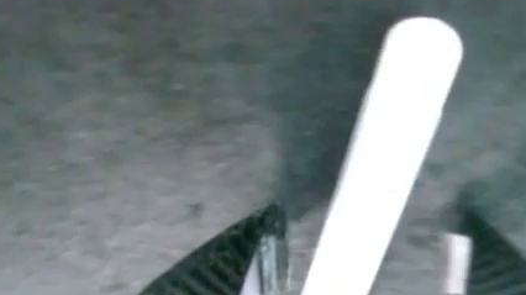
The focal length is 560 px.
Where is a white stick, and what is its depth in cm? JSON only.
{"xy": [420, 59], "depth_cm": 11.4}
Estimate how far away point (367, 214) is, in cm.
13.9
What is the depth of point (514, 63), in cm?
11.4
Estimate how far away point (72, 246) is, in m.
0.153
